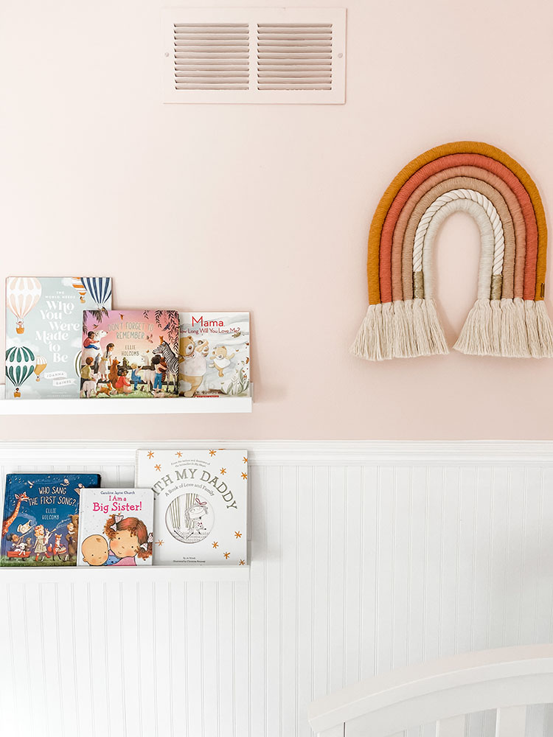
The range from the camera to the white rope arch at <478, 207> is 6 feet.
The distance between the lens and the white air vent at <255, 55> is 6 feet.
The camera sees the book at <49, 332> at a depth of 6 feet.
Looking through the camera, the pink book cover at <130, 354> is about 6 feet away.
The white rope arch at <478, 207> lies at a distance from the pink book cover at <130, 354> of about 3 feet.
The range from the camera to the white book cover with gold stars at <196, 505> is 6 feet.
Seen from the camera, the spot at pixel <261, 180> lies at a depth of 6 feet.
